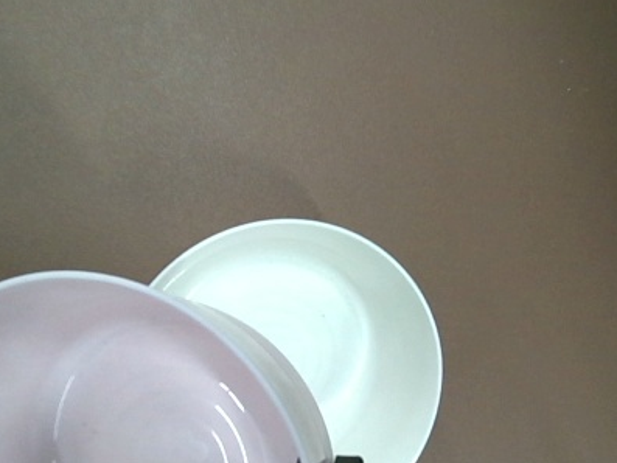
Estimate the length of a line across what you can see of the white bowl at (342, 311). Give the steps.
Real size ~ 10.7 cm
Edges: (231, 228), (428, 435)
Apparent size = sqrt((428 - 231)**2 + (435 - 228)**2) = 286 px
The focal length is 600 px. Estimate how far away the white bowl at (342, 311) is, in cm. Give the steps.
Depth = focal length * real size / apparent size = 600 * 10.7 / 286 = 22.4 cm
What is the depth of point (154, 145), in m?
0.237
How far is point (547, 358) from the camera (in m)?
0.307
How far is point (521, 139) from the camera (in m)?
0.292
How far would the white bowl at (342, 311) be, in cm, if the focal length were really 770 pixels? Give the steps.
Depth = focal length * real size / apparent size = 770 * 10.7 / 286 = 28.8 cm
